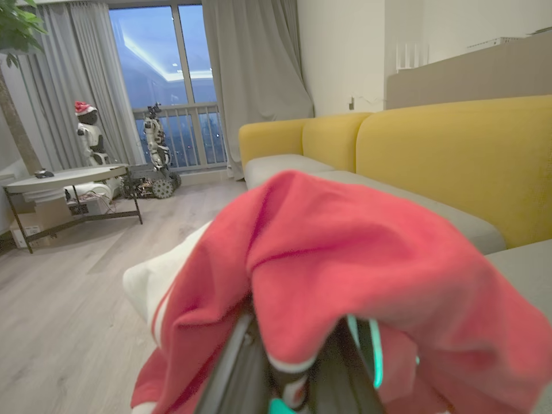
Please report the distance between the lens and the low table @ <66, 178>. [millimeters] About 1945 millimeters
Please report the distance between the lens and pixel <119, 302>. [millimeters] About 1254 millimeters
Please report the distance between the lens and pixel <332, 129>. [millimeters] About 2008 millimeters
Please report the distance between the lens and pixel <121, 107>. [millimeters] About 3363 millimeters
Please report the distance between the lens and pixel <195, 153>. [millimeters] About 3829 millimeters
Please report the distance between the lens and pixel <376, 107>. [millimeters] About 1989 millimeters
